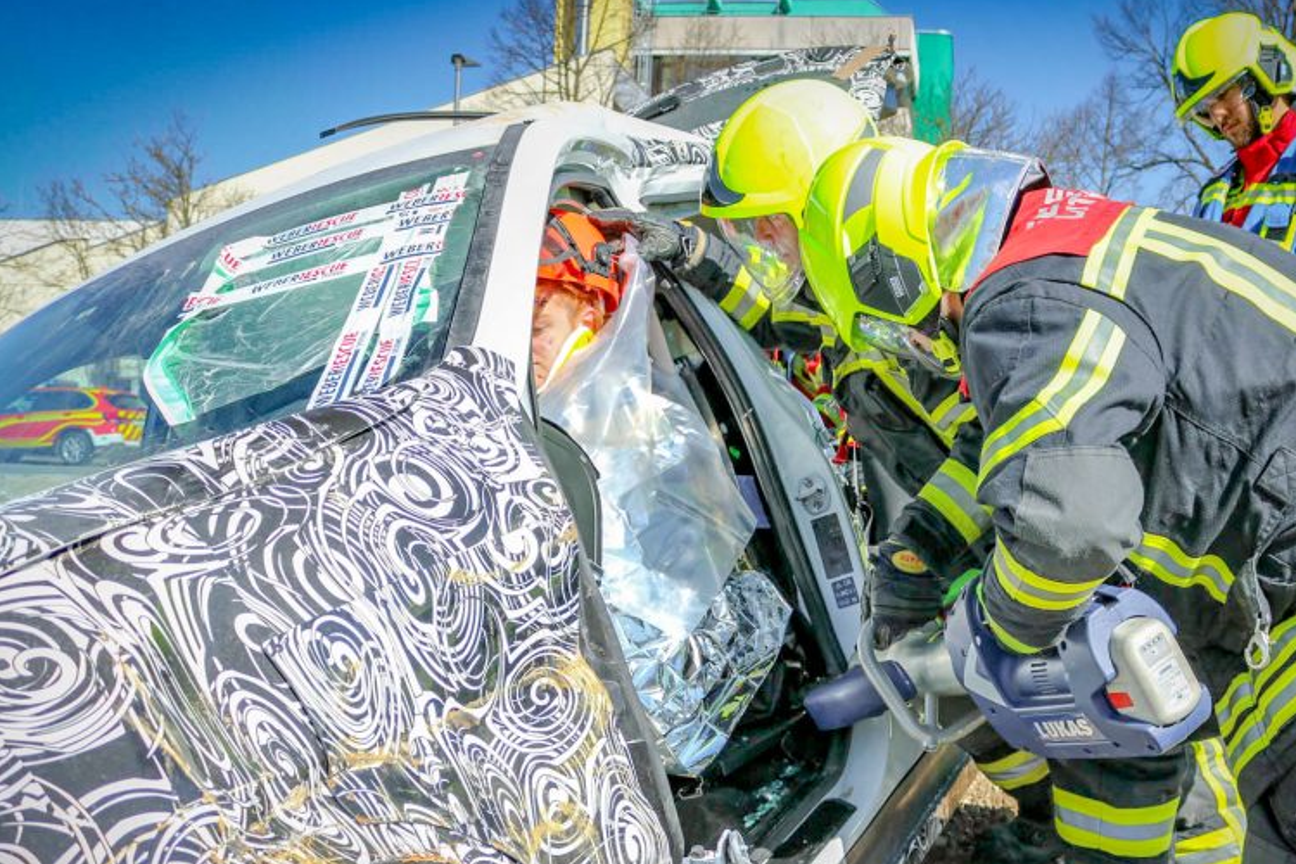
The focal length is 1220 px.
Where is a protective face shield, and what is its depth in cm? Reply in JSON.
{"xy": [975, 208], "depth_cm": 161.6}
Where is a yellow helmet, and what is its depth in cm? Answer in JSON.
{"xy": [873, 241], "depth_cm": 163.1}
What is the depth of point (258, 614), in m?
1.043
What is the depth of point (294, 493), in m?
1.123
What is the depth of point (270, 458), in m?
1.139
